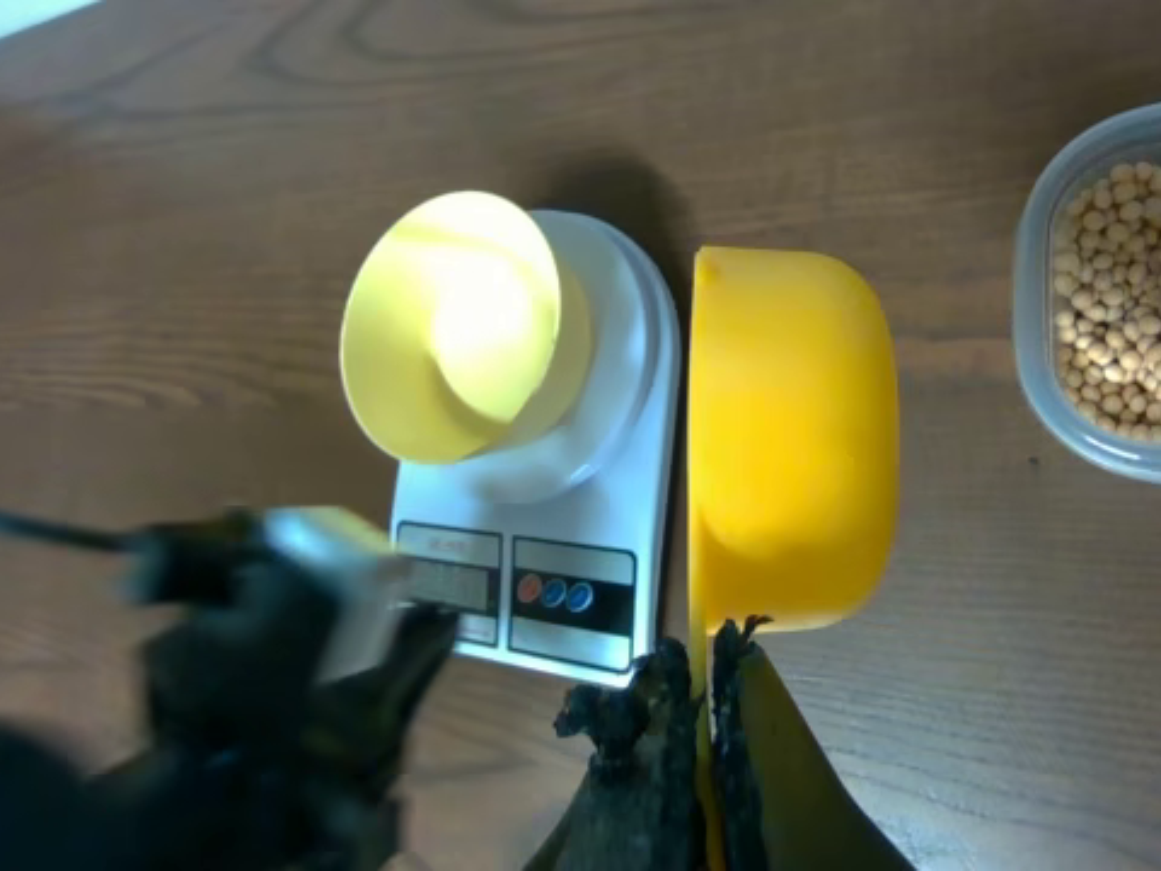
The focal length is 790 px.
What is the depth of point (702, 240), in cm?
38.1
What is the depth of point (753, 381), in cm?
10.0
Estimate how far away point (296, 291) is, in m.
0.498
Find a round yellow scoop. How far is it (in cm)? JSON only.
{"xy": [463, 349], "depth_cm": 37.6}
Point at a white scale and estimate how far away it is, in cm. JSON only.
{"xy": [528, 523], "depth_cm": 37.2}
